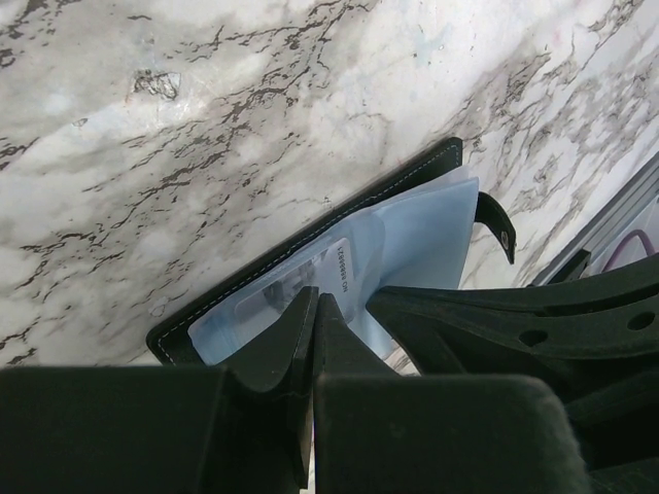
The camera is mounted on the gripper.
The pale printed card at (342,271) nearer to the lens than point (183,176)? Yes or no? No
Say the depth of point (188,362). About 14.1 centimetres
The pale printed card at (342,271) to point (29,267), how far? About 10.6 centimetres
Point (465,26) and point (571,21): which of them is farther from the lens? Point (571,21)
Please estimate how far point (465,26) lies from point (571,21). About 9.6 centimetres
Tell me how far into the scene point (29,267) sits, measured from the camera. About 10.3 centimetres
